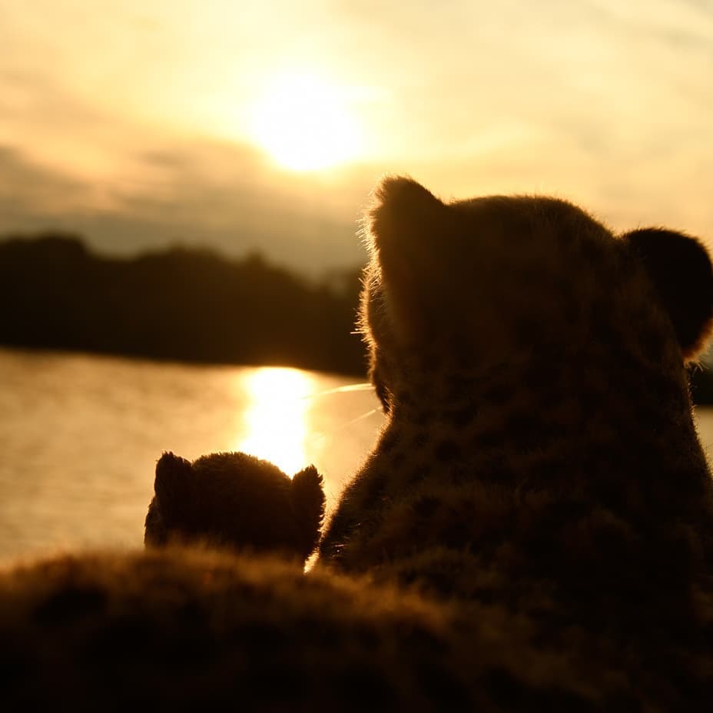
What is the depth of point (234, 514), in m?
1.150
